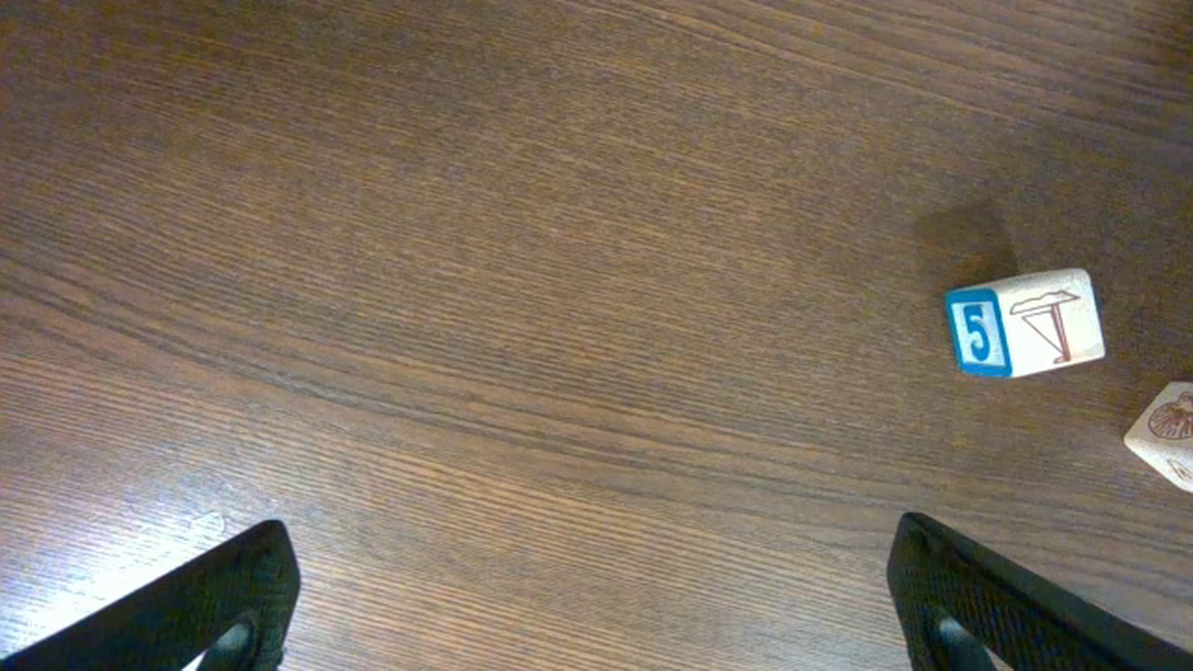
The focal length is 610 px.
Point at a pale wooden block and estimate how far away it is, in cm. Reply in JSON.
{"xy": [1026, 325], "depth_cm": 19.3}
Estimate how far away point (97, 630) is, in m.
0.06
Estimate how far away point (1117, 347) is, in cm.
22.4
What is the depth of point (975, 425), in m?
0.22
